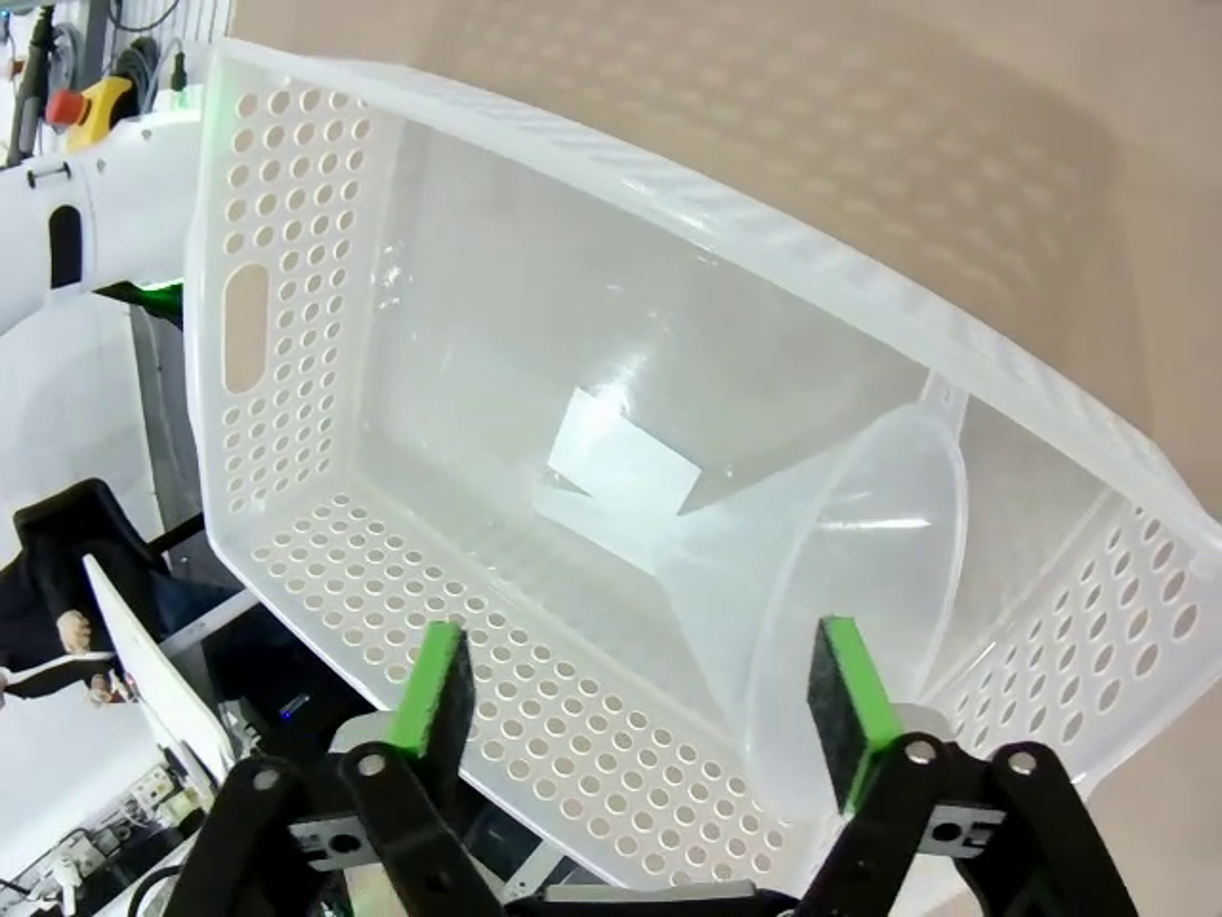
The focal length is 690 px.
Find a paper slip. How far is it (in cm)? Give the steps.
Location: (621, 467)
Opposite edges: (561, 421), (681, 506)
Apparent size = sqrt((681 - 561)^2 + (506 - 421)^2) = 147 px
True size: about 5.1 cm
Depth = focal length * true size / apparent size = 690 * 5.1 / 147 = 23.9 cm
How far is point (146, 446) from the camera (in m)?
2.411
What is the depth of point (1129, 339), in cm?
13.5
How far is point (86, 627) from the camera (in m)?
1.359
